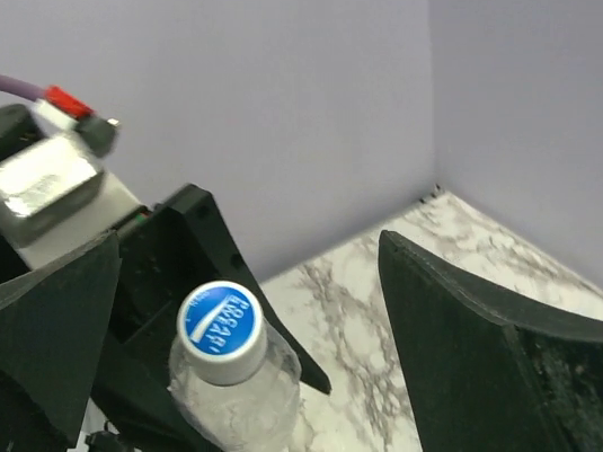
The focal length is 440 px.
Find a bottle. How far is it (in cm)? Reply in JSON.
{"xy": [235, 372], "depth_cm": 15.2}
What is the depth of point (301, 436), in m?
0.632
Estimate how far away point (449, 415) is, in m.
0.089
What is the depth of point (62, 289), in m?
0.107
